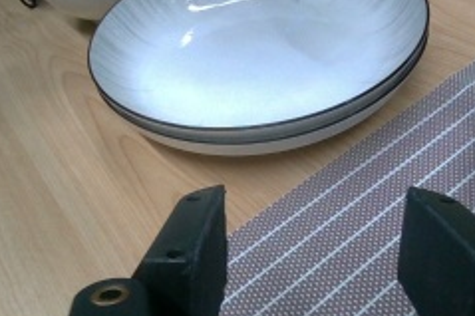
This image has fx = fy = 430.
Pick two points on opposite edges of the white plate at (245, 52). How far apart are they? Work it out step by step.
Real span ≈ 16.5 cm
Opposite edges: (90, 55), (418, 55)
Span in the image = 418 − 90 = 328 px
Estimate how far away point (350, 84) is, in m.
0.22
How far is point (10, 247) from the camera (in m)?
0.20
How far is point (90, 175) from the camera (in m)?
0.22
